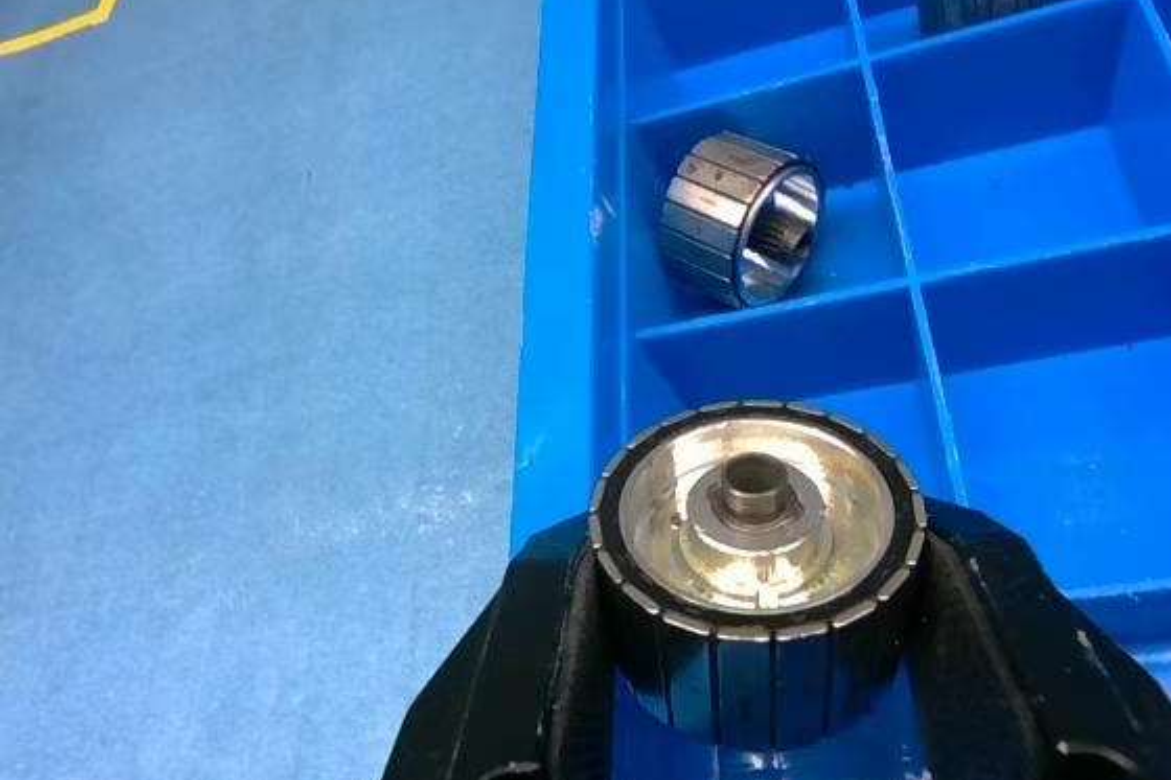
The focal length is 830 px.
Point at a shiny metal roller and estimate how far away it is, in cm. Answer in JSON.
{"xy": [741, 212], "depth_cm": 16.1}
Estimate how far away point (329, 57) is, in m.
0.298
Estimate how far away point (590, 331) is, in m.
0.127
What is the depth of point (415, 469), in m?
0.202
